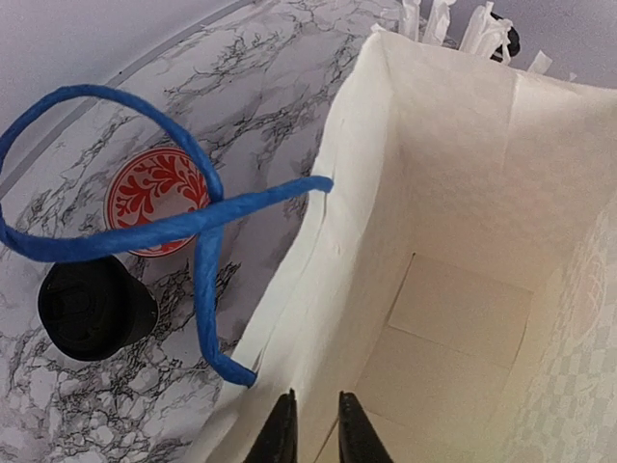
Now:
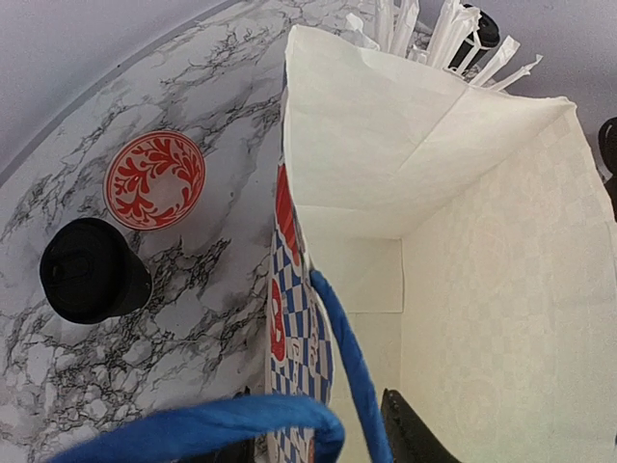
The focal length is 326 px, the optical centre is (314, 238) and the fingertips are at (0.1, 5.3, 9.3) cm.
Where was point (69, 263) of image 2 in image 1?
[69, 298]
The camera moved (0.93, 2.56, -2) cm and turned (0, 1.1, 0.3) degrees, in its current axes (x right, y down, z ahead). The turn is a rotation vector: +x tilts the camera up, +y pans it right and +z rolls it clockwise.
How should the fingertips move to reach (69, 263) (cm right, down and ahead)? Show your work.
Same point in image 1: (69, 298)
Lens distortion: too large to triangulate
Estimated depth ≈ 21.1 cm
Right of the camera ≈ -19.7 cm
Down from the camera ≈ 2.1 cm
From the fingertips = (right, down, depth) − fingertips = (-19.7, 2.1, 21.1) − (0.1, 5.3, 9.3) = (-19.8, -3.2, 11.8) cm
Would the fingertips close on that exact spot? no
